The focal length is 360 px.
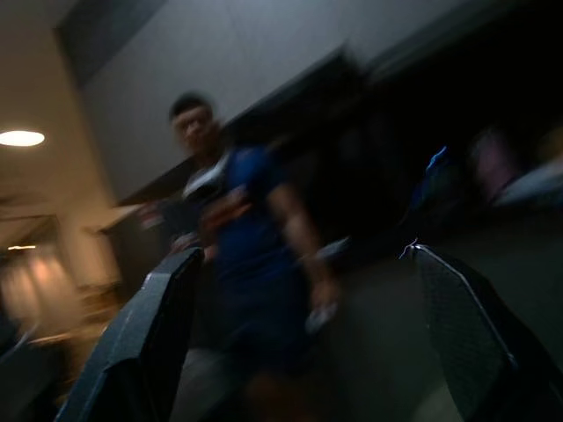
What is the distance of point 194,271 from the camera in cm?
9.5

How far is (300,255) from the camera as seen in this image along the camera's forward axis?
109.0 cm

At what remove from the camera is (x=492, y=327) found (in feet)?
0.234

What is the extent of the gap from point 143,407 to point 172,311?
19mm

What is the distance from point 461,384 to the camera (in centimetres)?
7.8

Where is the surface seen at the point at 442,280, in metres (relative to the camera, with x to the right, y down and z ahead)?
(0.043, 0.019, 0.093)

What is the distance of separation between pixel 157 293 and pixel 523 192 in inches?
42.98

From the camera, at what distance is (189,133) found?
115.7cm

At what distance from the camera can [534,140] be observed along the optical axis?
36.76 inches

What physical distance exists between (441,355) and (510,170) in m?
1.059

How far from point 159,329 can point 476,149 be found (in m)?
1.113

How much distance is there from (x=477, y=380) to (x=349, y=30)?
1.108 metres

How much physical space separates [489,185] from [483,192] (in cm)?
2.3

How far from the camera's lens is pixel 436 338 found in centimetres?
9.3

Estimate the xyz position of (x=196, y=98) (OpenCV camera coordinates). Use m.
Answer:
(-0.274, -0.357, 1.170)

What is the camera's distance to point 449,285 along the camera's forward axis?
0.089 meters

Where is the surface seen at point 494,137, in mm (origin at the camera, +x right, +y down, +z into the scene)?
(598, -192, 976)

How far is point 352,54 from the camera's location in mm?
1025
